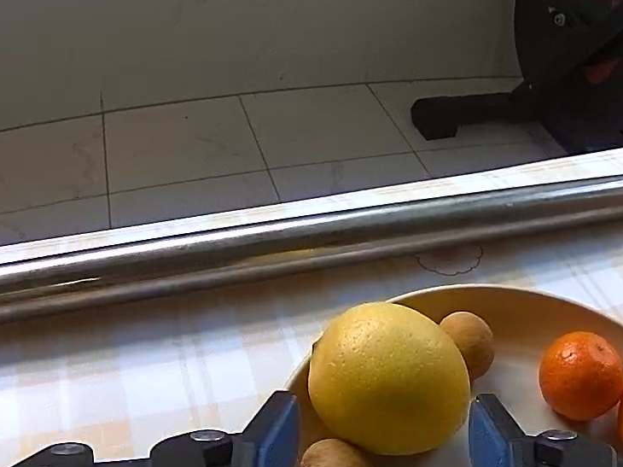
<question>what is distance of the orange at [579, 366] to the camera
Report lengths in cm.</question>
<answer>25.0 cm</answer>
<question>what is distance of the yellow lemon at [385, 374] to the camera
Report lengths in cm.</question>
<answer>21.2 cm</answer>
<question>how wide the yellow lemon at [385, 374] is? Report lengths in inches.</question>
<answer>2.3 in</answer>
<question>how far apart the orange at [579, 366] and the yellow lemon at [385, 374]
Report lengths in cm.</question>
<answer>8.9 cm</answer>
